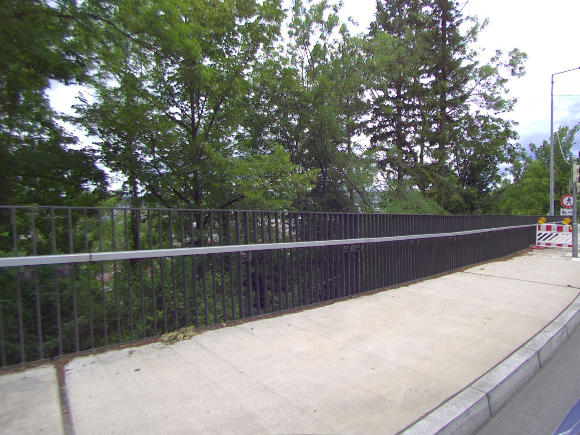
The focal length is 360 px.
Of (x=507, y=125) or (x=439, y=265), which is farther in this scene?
(x=507, y=125)

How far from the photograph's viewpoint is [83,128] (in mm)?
9763

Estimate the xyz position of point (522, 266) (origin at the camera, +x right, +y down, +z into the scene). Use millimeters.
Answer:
(5934, 1212, 8890)

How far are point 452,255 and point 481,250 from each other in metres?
2.22

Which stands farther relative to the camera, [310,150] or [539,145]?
[539,145]

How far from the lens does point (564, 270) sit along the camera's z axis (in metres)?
8.51

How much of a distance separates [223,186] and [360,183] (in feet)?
16.5

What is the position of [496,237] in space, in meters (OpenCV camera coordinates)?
(6.50, 0.62, 11.02)

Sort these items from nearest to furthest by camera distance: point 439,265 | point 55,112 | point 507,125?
point 439,265, point 55,112, point 507,125

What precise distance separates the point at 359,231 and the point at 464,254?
4581mm

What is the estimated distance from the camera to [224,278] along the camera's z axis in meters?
12.5

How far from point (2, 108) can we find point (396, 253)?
12521 mm

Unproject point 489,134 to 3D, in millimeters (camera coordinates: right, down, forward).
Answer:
(11250, -4500, 19671)

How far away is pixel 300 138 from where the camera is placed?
15.7 meters

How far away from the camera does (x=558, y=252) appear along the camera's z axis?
13.1 m

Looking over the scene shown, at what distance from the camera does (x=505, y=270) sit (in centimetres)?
824

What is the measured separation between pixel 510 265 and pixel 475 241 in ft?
3.42

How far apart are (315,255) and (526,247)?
13004mm

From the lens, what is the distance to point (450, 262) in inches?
326

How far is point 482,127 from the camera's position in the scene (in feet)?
62.0

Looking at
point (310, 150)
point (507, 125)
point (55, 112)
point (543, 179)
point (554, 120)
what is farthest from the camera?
point (543, 179)

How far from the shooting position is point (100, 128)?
33.1ft

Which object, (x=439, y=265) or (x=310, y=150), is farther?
(x=310, y=150)
